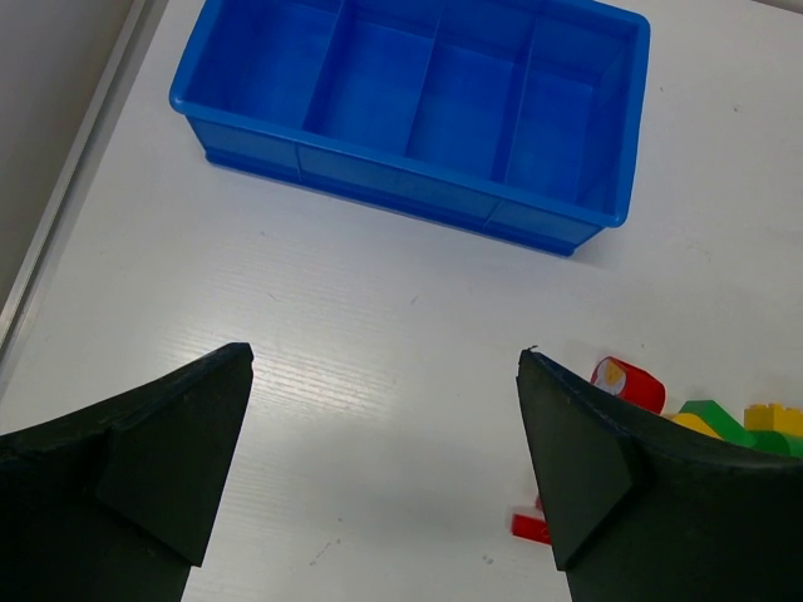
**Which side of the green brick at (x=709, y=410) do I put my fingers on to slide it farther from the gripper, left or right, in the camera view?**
Left

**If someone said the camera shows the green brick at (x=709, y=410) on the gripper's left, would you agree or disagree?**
Disagree

